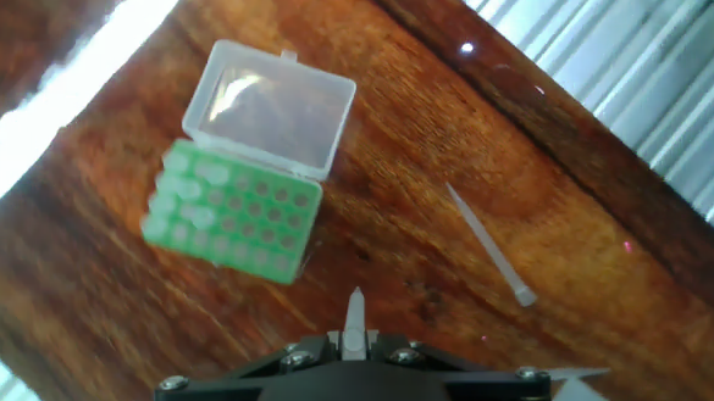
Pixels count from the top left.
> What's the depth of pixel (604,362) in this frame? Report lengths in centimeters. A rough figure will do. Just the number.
58
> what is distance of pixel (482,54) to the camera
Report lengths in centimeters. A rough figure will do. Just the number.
58
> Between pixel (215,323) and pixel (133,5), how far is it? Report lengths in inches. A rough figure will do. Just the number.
13
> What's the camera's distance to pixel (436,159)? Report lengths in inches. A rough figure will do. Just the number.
23
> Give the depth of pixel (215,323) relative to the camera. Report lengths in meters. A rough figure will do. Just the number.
0.58
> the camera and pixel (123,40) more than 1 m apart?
No.
